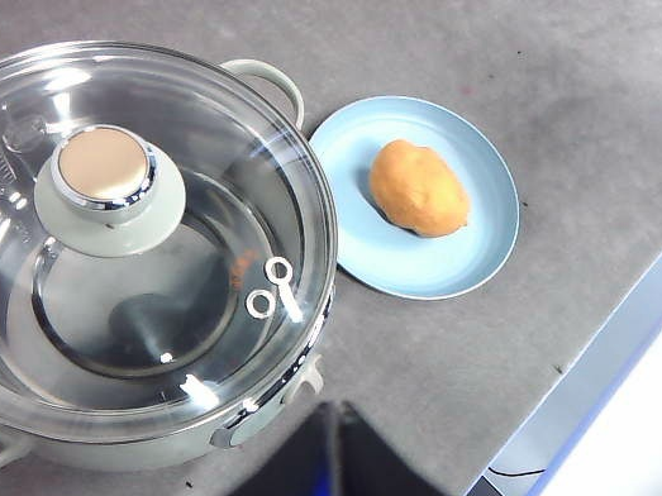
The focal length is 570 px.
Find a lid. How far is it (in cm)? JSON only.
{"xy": [212, 241], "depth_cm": 42.2}
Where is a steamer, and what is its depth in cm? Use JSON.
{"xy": [110, 448], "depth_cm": 28.7}
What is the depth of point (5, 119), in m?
0.332
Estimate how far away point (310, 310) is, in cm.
32.9
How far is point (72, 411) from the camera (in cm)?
28.4
